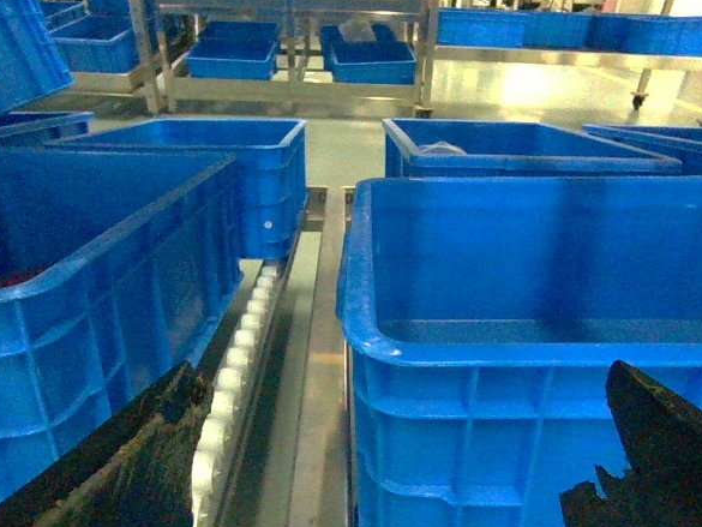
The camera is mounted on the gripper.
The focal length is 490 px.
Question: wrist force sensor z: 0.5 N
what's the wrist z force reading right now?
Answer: 0.5 N

Question: Which would the camera see as farther away: the point at [10, 53] or the point at [424, 285]?
Answer: point at [10, 53]

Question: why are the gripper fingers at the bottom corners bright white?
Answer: They aren't white, they're dark, nearly black.

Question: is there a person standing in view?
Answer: No, there's nobody in view.

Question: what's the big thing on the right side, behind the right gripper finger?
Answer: It's a large blue plastic bin with an open top.

Question: distance from the point at pixel [255, 365] to the point at [443, 137]? Report lengths in cm. Roughly is fine. Number only.
Answer: 70

Question: If I'm looking through this camera, how far away is the point at pixel [255, 365]? Report lengths in cm. Roughly is fine. Number only.
Answer: 48

